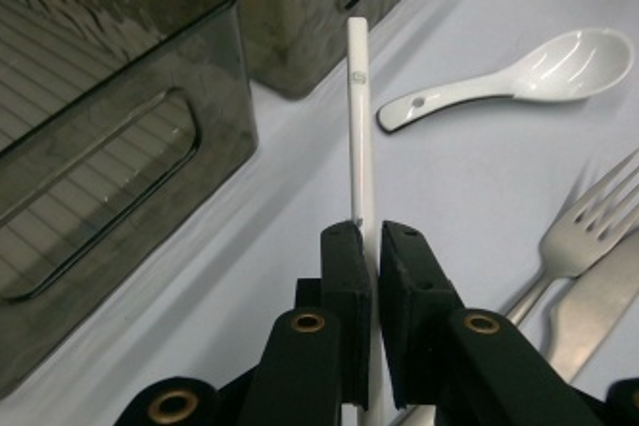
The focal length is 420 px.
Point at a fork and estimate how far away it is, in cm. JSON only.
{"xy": [584, 235], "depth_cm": 18.1}
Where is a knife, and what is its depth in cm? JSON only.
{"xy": [588, 311], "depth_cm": 16.5}
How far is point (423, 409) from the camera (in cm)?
14.1
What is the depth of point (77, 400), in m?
0.148
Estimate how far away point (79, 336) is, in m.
0.158
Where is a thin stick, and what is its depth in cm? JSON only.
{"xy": [369, 417], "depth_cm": 9.1}
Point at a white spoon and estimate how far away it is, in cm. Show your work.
Pixel: (578, 62)
Endpoints: (385, 129), (631, 47)
Span in the image = sqrt((631 - 385)^2 + (129 - 47)^2) = 259 px
Physical span: about 13.4 cm
Depth = focal length * physical span / span in the image = 420 * 13.4 / 259 = 21.7 cm
